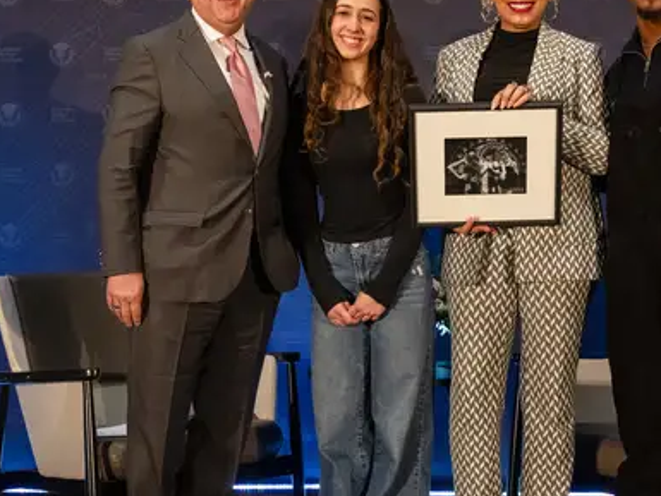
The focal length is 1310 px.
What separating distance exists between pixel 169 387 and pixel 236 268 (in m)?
0.40

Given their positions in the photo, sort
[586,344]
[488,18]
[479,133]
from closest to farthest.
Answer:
[479,133], [488,18], [586,344]

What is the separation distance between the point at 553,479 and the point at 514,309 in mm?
496

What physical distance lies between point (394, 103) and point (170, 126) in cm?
64

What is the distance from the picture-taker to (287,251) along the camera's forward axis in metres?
3.82

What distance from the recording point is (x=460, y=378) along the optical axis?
3.73m

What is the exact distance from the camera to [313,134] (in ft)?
12.2

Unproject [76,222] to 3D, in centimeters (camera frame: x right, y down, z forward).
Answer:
(-104, -11, 538)

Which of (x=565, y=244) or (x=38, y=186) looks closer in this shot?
(x=565, y=244)

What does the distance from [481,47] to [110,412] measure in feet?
6.70

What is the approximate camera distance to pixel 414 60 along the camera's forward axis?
17.1ft

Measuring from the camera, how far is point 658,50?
3.56 meters

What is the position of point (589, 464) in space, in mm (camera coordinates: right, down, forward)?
(964, 805, 4825)

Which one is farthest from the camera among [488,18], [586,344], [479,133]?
[586,344]

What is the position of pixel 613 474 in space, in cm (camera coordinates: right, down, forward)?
(92, 73, 419)

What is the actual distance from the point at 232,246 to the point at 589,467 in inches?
72.2

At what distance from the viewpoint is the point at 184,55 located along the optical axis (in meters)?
3.74

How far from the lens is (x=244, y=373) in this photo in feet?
12.8

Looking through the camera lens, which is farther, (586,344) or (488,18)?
(586,344)

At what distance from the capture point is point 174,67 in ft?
12.2

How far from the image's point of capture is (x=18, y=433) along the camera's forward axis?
5461 mm

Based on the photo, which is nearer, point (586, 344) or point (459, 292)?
point (459, 292)

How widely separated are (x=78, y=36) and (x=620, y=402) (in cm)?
281
